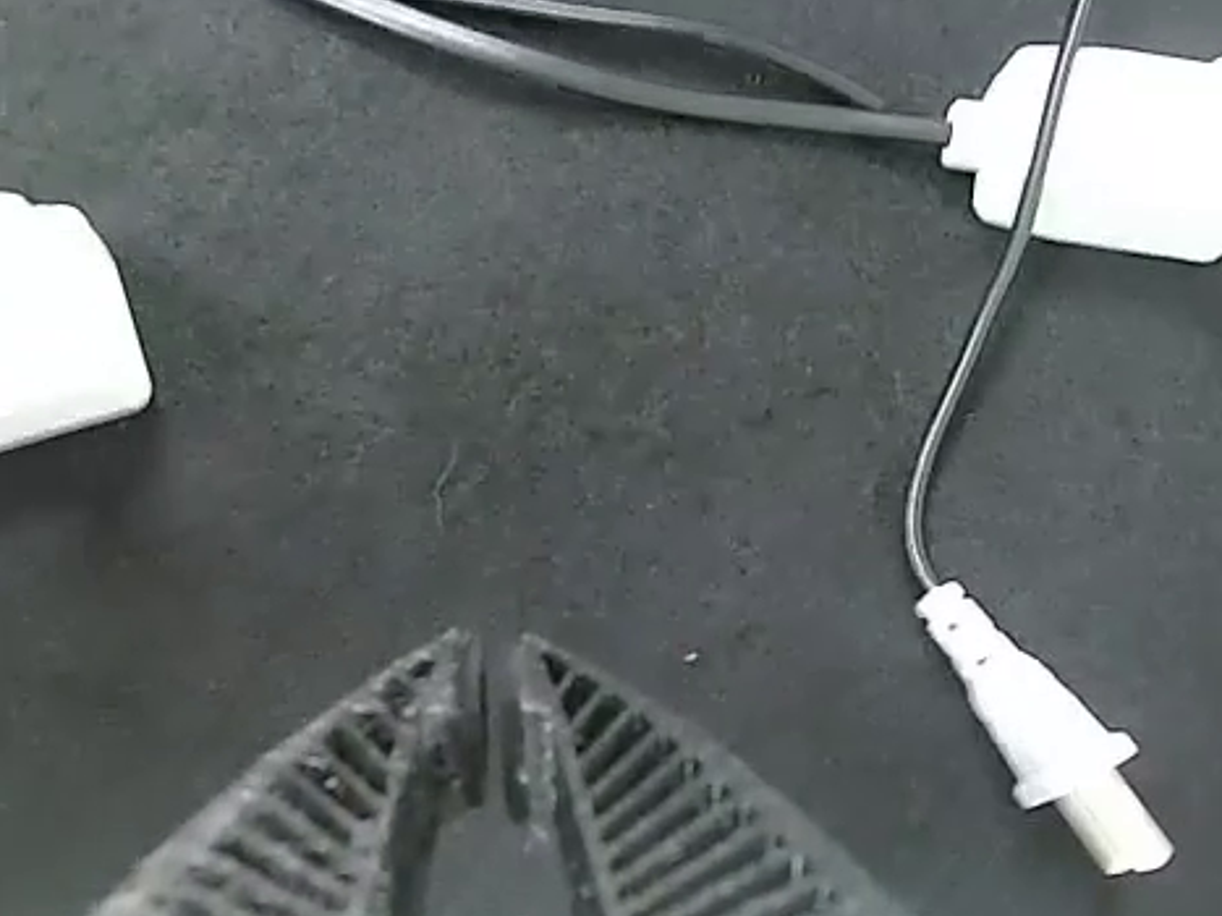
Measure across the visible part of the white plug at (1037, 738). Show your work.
True size ≈ 1.6 cm
Endpoints: (1010, 769), (1075, 696)
Size in pixels = sqrt((1075 - 1010)^2 + (769 - 696)^2) = 98 px
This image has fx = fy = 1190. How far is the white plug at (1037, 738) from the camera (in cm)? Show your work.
Depth = focal length * true size / size in pixels = 1190 * 1.6 / 98 = 19.4 cm
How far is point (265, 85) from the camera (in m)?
0.216
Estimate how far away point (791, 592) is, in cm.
20.4
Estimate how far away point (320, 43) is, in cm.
21.9
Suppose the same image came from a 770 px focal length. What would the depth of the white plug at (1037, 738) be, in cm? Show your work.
Depth = focal length * true size / size in pixels = 770 * 1.6 / 98 = 12.6 cm
